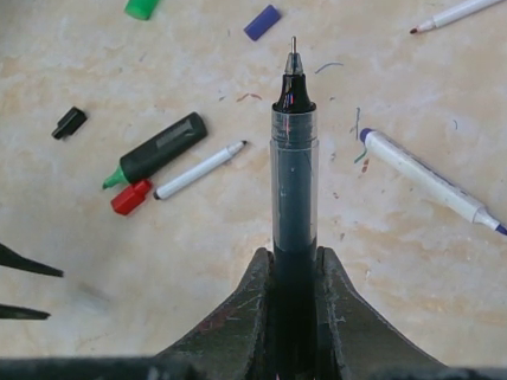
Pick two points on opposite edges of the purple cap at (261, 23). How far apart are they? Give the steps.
True size ~ 3.0 cm
Edge pixels: (249, 36), (275, 10)
Apparent size = sqrt((275 - 249)**2 + (36 - 10)**2) = 37 px
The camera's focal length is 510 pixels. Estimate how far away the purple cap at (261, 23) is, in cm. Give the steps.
Distance = focal length * true size / apparent size = 510 * 3.0 / 37 = 41.4 cm
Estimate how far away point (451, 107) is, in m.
0.328
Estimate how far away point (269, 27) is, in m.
0.410
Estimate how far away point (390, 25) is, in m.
0.366
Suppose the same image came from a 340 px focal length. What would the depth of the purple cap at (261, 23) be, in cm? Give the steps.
Distance = focal length * true size / apparent size = 340 * 3.0 / 37 = 27.6 cm
